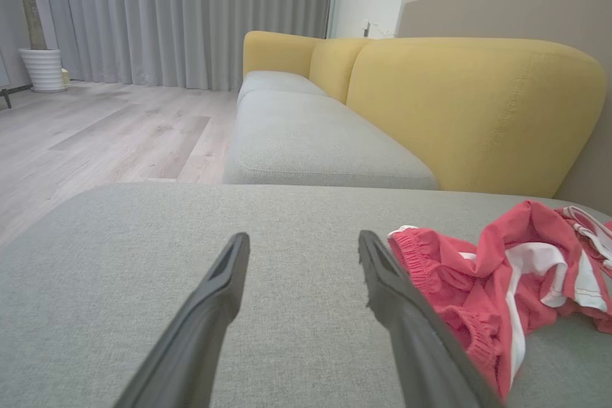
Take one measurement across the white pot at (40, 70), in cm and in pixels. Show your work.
True size ~ 28.1 cm
Edge pixels: (28, 72), (61, 67)
Size in the image = sqrt((61 - 28)**2 + (72 - 67)**2) = 33 px
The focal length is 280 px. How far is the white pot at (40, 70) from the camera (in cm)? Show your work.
Distance = focal length * true size / size in the image = 280 * 28.1 / 33 = 238.4 cm
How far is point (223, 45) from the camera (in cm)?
324.5
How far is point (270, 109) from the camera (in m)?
1.044
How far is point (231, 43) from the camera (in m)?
3.247
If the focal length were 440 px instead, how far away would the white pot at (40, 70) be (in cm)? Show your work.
Distance = focal length * true size / size in the image = 440 * 28.1 / 33 = 374.7 cm
